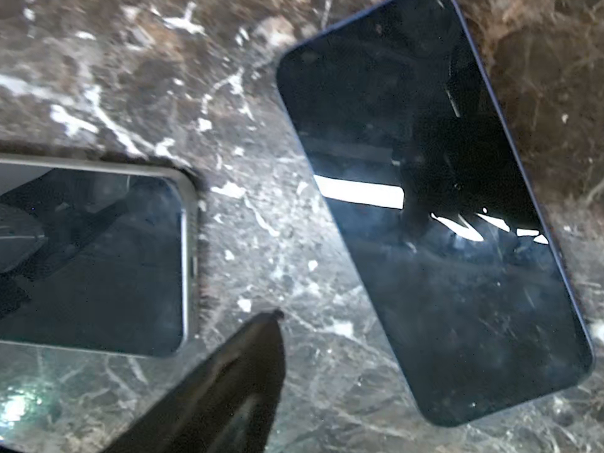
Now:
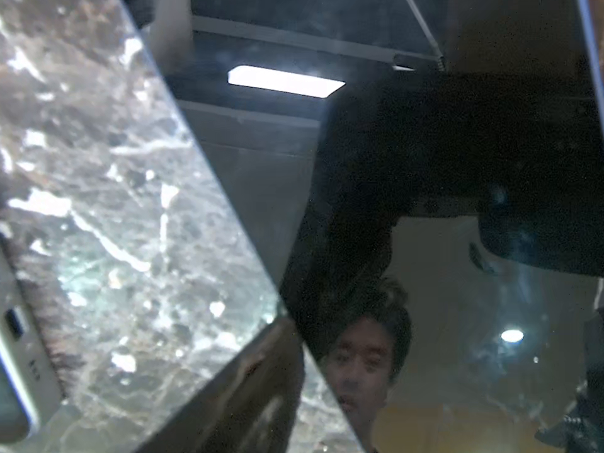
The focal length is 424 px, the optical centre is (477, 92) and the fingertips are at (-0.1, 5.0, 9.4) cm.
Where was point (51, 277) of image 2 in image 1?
[219, 239]
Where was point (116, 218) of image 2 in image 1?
[268, 201]
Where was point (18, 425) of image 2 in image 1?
[174, 342]
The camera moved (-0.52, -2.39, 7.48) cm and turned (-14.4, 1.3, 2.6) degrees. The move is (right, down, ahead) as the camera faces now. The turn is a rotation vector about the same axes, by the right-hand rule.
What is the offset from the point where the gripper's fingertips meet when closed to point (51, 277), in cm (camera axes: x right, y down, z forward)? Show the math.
Match in image 1: (219, 239)
Lens distortion: small
Without the rotation = (219, 239) rotated by (14.4, -1.3, -2.6) degrees = (225, 139)
Disparity in x = 225 - 51 = 174 px
Pixels from centre = 225 - 477 = -252 px
Depth = (focal length · move right - pixels from centre · move ahead) / disparity = (424 · (-0.52) - (-252) · 7.48) / 174 = (-220.48 - (-1884.96)) / 174 = 1664.48 / 174 = 9.6 cm
Right of the camera ≈ -9.8 cm
Down from the camera ≈ 3.9 cm
Offset = (right, down, depth) - fingertips = (-9.8, 3.9, 9.6) - (-0.1, 5.0, 9.4) = (-9.7, -1.1, 0.2) cm
If I closed now, would that point be between the fingertips? no
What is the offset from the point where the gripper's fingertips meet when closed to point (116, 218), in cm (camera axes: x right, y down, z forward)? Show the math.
Match in image 1: (268, 201)
Lens distortion: small
Without the rotation = (268, 201) rotated by (14.4, -1.3, -2.6) degrees = (266, 102)
Disparity in x = 266 - 116 = 150 px
Pixels from centre = 266 - 477 = -211 px
Depth = (focal length · move right - pixels from centre · move ahead) / disparity = (424 · (-0.52) - (-211) · 7.48) / 150 = (-220.48 - (-1578.28)) / 150 = 1357.8 / 150 = 9.1 cm
Right of the camera ≈ -7.8 cm
Down from the camera ≈ 2.5 cm
Offset = (right, down, depth) - fingertips = (-7.8, 2.5, 9.1) - (-0.1, 5.0, 9.4) = (-7.7, -2.5, -0.3) cm
If I closed now, would that point be between the fingertips? no
